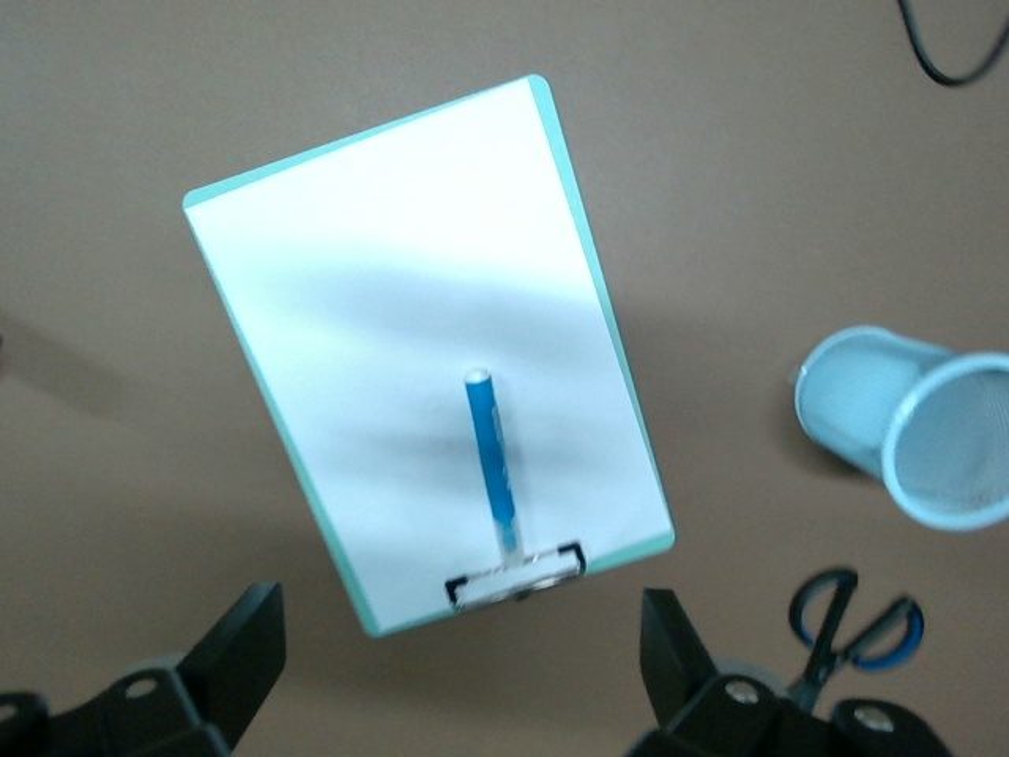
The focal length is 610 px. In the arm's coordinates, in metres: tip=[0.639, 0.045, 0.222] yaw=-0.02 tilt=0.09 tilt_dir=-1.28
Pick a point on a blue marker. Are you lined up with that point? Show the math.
Blue marker: pixel (478, 379)
Going straight down, the gripper lands at: (477, 408)
Error right in the image ≈ 0.001 m
Error up in the image ≈ 0.018 m
Image right, in the arm's axes = (cos(yaw), sin(yaw)) = (cos(-0.02), sin(-0.02)) = (1.000, -0.020)
Image up, in the arm's axes = (-sin(yaw), cos(yaw)) = (0.020, 1.000)
Move = error right · image right + error up · image up = 0.001 · (1.000, -0.020) + 0.018 · (0.020, 1.000) = (0.001, 0.018) m
Goal = tip + move = (0.639, 0.045) + (0.001, 0.018) = (0.640, 0.063) m
Length of the move = √(0.001² + 0.018²) = 0.018 m
Lined up (within 0.02 m)? 0.018 < 0.02, so yes
